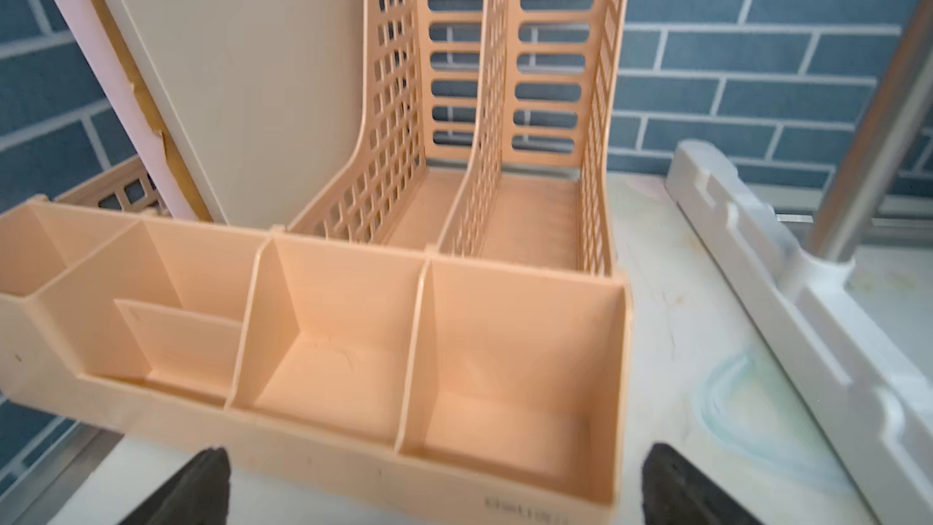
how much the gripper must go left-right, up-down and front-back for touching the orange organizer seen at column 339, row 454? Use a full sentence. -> My fingers reach the orange organizer seen at column 339, row 454 once I move 1.5 inches to the left, 2.8 inches down and 1.9 inches forward.
